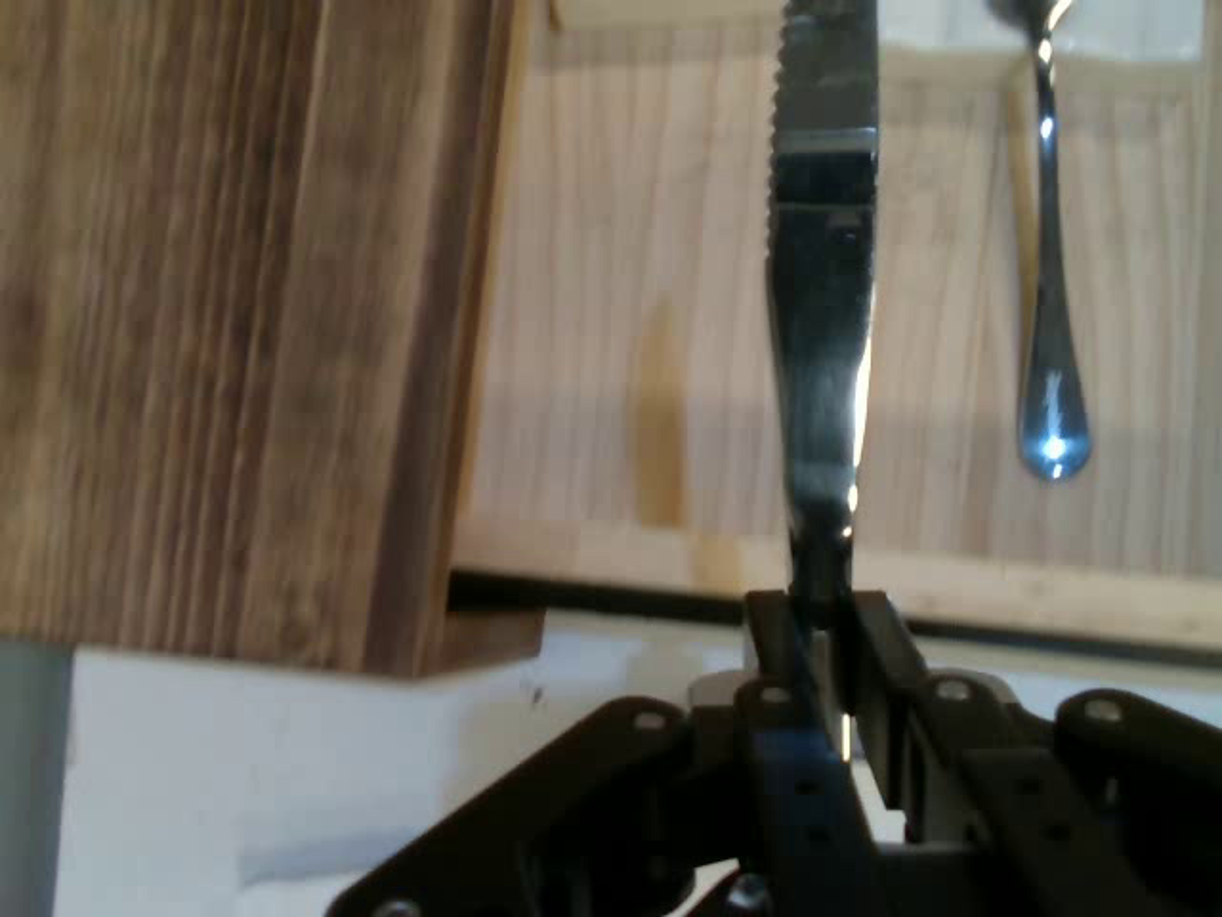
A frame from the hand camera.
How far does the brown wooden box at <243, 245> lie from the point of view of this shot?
31.1 cm.
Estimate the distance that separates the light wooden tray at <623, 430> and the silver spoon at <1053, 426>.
14.2 cm.
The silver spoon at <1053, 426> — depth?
37.8 cm.
